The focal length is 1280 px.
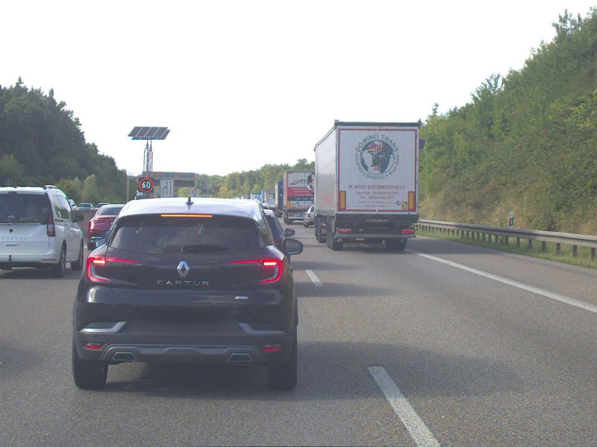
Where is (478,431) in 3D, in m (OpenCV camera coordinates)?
(1.22, 1.40, 8.69)

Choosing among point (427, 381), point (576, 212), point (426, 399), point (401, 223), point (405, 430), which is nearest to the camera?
point (405, 430)

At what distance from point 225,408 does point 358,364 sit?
2.94 m

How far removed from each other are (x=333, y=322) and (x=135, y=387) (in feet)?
21.2

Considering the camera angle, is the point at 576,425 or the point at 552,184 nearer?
the point at 576,425

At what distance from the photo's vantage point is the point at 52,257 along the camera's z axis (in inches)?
970

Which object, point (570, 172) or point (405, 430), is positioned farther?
point (570, 172)

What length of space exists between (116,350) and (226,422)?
1086 millimetres

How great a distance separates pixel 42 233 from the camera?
24.7 meters

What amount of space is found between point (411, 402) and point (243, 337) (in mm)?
1404

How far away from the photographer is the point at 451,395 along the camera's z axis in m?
10.4

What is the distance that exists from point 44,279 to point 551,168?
44162 millimetres

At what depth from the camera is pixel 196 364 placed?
9.48 meters

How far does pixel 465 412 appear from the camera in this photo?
943 centimetres

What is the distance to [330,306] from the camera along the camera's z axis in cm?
1905

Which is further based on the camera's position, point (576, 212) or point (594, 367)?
point (576, 212)

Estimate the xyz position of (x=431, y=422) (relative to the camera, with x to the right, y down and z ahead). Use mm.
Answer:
(944, 1406, 9113)

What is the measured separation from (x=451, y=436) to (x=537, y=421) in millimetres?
898

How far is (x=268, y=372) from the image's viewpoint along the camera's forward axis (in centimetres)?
1002

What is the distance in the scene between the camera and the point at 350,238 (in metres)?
41.1

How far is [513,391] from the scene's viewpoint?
417 inches

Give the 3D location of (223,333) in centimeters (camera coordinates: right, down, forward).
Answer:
(-56, 82, 953)

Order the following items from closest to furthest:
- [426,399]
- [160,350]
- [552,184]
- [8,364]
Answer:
1. [160,350]
2. [426,399]
3. [8,364]
4. [552,184]
